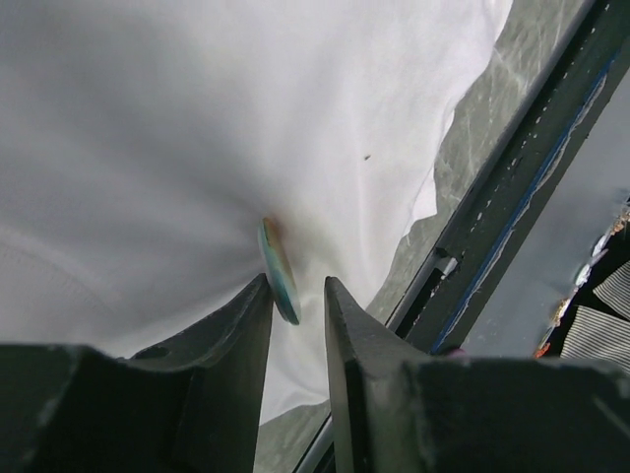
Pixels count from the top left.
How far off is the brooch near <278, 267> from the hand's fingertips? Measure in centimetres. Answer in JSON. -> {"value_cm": 1.0}
